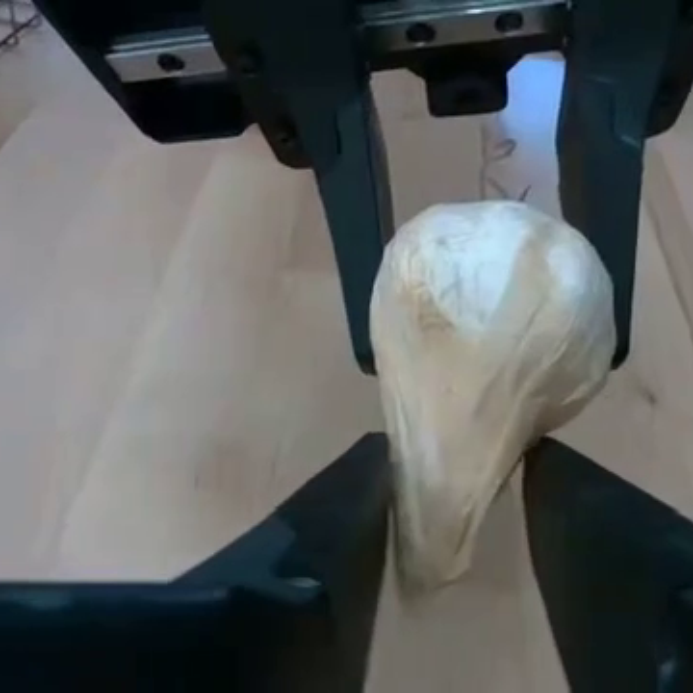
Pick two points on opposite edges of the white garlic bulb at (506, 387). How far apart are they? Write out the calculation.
Actual span: about 3.8 cm
Endpoints: (383, 403), (605, 376)
Span in the image = sqrt((605 - 383)^2 + (403 - 376)^2) = 224 px
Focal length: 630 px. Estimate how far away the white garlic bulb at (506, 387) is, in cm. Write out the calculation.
Distance = focal length * actual span / span in the image = 630 * 3.8 / 224 = 10.7 cm
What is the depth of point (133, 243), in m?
0.270
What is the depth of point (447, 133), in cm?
36.9
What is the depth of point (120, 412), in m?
0.218
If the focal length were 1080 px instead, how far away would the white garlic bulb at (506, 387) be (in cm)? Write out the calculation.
Distance = focal length * actual span / span in the image = 1080 * 3.8 / 224 = 18.3 cm
